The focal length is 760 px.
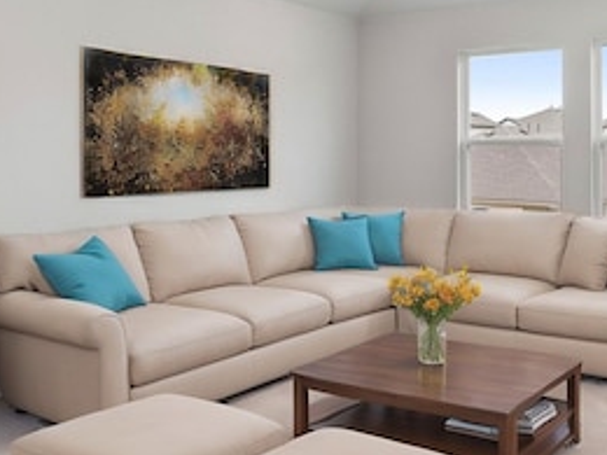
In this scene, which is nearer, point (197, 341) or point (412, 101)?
point (197, 341)

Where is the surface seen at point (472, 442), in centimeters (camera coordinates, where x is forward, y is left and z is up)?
(322, -72, -89)

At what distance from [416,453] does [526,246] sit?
3185 mm

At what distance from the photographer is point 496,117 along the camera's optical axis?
19.8ft

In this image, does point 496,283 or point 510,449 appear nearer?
point 510,449

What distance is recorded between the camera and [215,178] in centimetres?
541

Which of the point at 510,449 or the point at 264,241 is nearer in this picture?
the point at 510,449

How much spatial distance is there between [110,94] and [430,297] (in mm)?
2451

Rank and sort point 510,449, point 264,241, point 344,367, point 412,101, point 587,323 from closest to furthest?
point 510,449 < point 344,367 < point 587,323 < point 264,241 < point 412,101

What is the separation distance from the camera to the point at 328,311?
4.67m

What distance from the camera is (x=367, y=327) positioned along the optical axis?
496 centimetres

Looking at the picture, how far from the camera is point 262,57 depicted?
5.74m

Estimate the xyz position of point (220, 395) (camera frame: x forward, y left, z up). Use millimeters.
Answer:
(4031, 415, -856)

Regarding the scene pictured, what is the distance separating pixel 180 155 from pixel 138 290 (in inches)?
47.4

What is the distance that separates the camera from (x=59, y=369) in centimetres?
371

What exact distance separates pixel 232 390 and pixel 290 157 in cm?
246

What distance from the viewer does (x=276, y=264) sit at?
5.30m

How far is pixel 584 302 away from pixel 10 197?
3327mm

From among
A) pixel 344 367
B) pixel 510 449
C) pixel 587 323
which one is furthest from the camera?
pixel 587 323

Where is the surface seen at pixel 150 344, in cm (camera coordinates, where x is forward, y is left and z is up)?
(365, 70, -53)

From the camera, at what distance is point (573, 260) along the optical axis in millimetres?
4911

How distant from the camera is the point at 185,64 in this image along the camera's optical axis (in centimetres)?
513

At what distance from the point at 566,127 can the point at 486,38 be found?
975 millimetres
